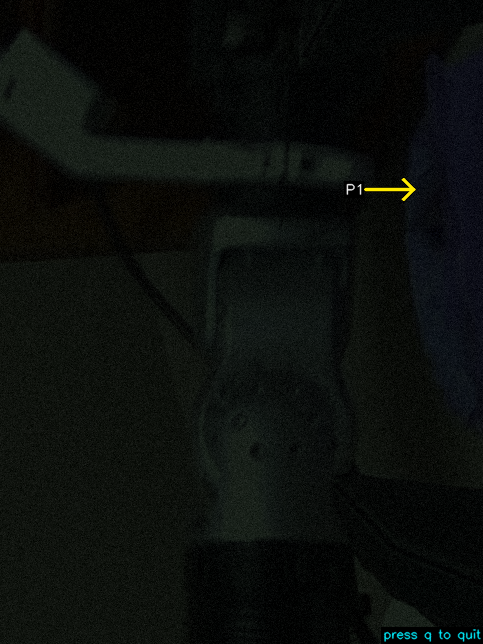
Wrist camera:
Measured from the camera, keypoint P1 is 9.0in away.
